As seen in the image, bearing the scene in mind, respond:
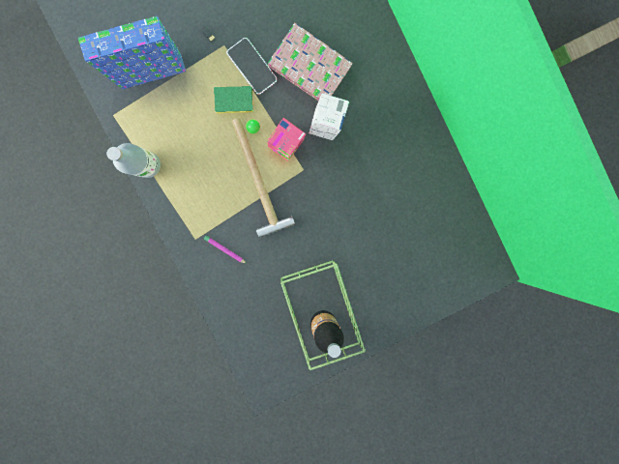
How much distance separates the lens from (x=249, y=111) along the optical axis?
147.0cm

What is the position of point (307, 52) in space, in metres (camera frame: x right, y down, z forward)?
(-0.007, -0.505, 1.452)

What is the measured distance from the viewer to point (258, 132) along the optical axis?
1488mm

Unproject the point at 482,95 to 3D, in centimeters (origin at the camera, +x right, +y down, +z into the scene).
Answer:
(41.1, -32.6, 122.9)

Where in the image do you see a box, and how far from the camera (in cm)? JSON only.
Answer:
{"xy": [285, 139], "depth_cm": 135.2}

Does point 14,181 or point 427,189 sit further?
point 14,181

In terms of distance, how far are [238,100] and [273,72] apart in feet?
0.439

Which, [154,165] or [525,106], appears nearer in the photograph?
[525,106]

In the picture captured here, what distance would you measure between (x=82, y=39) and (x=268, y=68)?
19.69 inches

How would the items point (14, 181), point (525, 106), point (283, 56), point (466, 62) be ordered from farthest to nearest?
point (14, 181), point (283, 56), point (466, 62), point (525, 106)

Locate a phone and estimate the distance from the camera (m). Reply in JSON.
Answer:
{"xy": [251, 66], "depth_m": 1.469}

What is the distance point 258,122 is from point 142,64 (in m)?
0.347

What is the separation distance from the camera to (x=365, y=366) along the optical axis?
85.88 inches

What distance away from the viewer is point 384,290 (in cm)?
153.5

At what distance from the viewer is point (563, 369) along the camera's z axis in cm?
223.7

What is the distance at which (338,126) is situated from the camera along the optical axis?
4.269 feet

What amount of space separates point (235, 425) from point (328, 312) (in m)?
0.945

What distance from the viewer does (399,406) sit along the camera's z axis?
2199mm

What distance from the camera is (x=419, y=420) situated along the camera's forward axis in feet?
7.242

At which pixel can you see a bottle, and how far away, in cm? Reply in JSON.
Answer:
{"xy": [134, 160], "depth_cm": 126.0}
